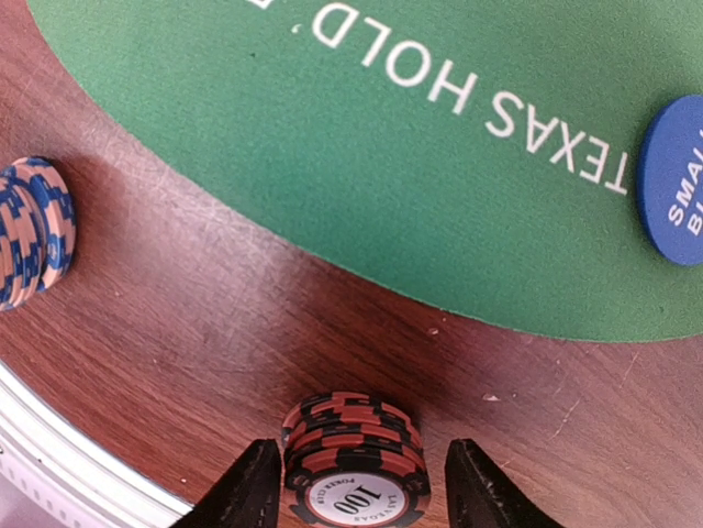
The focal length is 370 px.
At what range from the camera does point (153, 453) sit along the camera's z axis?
4.60 inches

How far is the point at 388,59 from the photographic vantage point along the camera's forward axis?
2.83 inches

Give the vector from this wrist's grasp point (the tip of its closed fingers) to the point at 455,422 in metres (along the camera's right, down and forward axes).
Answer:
(0.028, -0.006, 0.012)

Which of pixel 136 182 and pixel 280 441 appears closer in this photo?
pixel 136 182

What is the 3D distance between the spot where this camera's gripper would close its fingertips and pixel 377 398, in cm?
1.9

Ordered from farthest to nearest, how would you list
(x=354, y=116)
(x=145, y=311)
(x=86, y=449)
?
(x=86, y=449) > (x=145, y=311) > (x=354, y=116)

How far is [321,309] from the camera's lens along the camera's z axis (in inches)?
3.68

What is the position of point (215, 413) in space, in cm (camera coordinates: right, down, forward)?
(-4.5, 4.8, 10.7)

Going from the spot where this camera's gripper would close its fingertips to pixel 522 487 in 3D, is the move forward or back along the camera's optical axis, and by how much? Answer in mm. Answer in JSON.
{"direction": "forward", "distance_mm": 23}

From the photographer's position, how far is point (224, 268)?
9.1 centimetres

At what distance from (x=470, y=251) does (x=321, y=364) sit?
0.05 m

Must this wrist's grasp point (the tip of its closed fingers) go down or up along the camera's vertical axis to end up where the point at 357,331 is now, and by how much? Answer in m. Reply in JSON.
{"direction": "up", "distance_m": 0.037}

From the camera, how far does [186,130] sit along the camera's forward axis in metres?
0.08

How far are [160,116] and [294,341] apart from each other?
6.7cm

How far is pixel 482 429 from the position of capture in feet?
0.34

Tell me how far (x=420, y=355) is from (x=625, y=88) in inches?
3.51

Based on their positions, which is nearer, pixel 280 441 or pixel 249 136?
pixel 249 136

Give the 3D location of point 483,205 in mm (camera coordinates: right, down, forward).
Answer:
(29, -13, 81)

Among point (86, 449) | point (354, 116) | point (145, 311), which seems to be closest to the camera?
point (354, 116)

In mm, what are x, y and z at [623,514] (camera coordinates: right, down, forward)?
(137, 129, 126)

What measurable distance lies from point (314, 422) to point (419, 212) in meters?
0.06

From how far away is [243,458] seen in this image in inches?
3.14

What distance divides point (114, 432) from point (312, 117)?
0.449 ft

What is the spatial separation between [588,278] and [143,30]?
13.1 cm

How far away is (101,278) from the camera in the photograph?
0.09m

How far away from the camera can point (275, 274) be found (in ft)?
0.30
